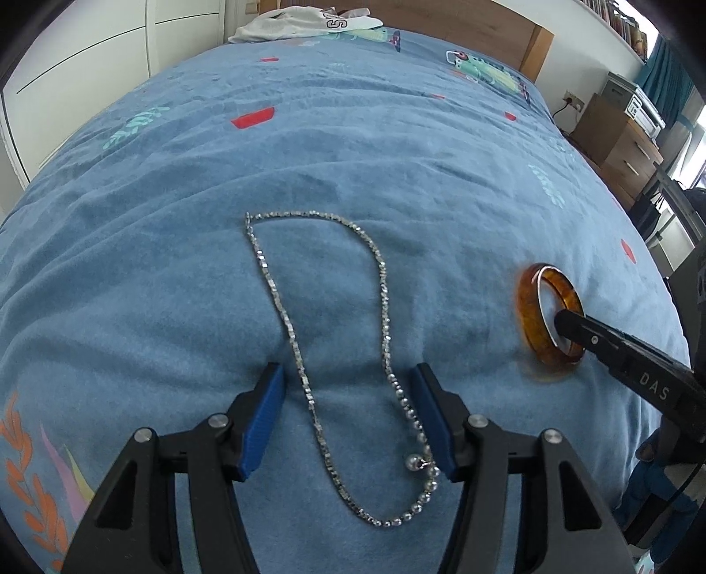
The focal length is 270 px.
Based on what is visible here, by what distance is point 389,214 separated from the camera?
0.154 metres

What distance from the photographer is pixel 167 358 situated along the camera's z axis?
3.72 inches

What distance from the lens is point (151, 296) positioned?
106 millimetres

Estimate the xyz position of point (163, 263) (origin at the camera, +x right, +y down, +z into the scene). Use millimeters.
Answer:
(-98, -18, 117)

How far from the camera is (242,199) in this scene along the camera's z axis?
144mm

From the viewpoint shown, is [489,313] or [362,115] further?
[362,115]

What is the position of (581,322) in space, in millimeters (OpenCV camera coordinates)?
(145, 16, 122)

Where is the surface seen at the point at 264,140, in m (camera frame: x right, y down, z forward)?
(-0.066, -0.122, 0.177)

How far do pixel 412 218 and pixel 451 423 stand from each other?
11.9cm

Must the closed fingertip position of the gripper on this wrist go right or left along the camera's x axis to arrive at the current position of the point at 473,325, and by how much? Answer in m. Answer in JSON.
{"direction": "right", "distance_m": 0.063}

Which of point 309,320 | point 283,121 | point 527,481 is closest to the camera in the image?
point 527,481

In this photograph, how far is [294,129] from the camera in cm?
19.1

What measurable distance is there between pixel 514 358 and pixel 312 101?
11.76 inches

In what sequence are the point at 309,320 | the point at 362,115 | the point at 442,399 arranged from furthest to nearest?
the point at 362,115 > the point at 309,320 > the point at 442,399

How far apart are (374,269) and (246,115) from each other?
0.207 meters

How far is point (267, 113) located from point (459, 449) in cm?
28.5

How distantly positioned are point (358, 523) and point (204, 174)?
21.1 cm

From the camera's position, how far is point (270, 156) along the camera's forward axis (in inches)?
6.59

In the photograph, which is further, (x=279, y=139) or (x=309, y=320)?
(x=279, y=139)

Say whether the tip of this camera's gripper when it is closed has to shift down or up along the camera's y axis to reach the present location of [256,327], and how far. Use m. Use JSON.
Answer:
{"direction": "up", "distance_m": 0.022}

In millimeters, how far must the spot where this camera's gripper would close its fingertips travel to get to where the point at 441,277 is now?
67

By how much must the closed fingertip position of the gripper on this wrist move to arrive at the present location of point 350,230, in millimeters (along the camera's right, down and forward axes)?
(1, -71, 14)

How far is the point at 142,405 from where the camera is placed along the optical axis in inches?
3.28

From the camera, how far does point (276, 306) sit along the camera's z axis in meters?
0.117

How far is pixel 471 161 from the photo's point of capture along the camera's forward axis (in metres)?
0.218

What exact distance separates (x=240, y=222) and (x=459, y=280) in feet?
0.405

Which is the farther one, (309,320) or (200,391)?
(309,320)
